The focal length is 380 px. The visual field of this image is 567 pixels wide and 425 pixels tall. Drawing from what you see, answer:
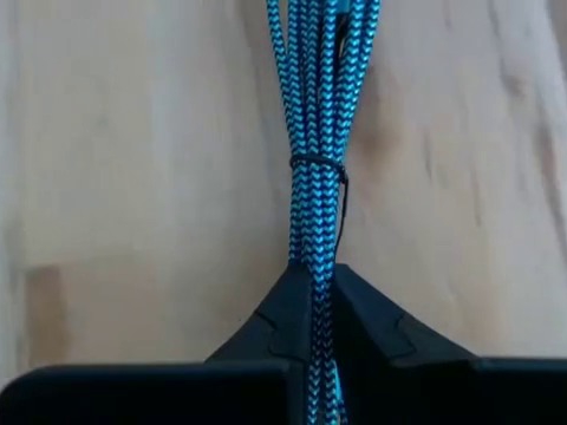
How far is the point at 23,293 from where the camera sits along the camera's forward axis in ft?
0.356

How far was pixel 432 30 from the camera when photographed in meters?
0.111

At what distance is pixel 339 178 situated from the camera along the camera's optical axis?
0.100 meters

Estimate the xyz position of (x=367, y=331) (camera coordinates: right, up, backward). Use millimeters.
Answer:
(15, -21, -67)

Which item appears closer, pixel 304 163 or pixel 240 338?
pixel 240 338

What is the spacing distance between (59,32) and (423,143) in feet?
0.372

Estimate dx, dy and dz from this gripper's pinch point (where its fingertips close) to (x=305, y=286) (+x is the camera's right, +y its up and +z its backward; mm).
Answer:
(-6, 2, 21)

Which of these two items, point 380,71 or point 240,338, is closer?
point 240,338

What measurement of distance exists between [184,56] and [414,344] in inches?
3.89

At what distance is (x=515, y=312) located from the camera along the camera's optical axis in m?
0.103

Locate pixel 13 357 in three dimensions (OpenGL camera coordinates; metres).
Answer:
(-0.076, -0.041, -0.107)

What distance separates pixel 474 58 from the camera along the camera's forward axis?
11.0cm

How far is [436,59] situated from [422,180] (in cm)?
3.6

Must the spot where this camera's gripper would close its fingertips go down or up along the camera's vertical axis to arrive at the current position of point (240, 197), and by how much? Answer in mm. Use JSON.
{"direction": "up", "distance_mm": 23}

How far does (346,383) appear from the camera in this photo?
7.9 cm

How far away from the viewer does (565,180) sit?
0.106m

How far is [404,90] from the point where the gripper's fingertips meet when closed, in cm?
5.9

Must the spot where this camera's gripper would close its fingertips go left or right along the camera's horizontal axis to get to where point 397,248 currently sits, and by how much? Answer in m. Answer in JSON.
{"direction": "right", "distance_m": 0.020}

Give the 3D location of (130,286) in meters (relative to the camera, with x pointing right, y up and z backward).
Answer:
(-0.043, -0.021, -0.108)

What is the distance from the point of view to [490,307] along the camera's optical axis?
104 mm

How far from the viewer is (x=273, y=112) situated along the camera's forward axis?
11.1 cm

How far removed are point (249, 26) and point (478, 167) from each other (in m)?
0.078

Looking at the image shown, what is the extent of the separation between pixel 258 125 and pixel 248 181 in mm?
16

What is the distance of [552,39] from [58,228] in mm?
153
